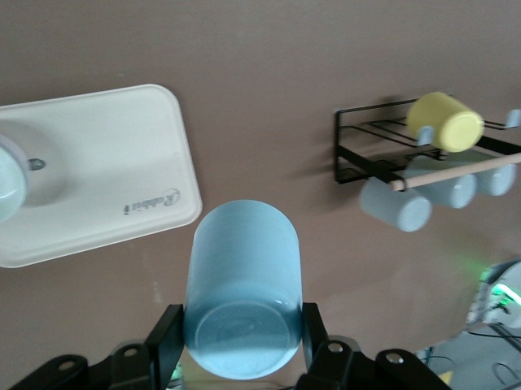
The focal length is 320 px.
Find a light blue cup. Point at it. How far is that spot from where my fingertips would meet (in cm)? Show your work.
Where the fingertips would meet: at (243, 317), depth ≈ 16.4 cm
Light blue cup: at (242, 310), depth ≈ 13.5 cm
Ahead = object depth - fingertip depth = 13.5 - 16.4 = -2.9 cm
Right of the fingertips ≈ 0.2 cm
Down from the fingertips ≈ -1.4 cm
Total distance = √(ahead² + right² + down²) = √((-2.9)² + 0.2² + (-1.4)²) = 3.2 cm
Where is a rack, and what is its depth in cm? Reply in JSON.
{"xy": [380, 122], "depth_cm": 55.7}
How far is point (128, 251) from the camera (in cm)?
51.2
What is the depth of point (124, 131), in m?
0.43
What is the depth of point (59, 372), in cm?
10.0
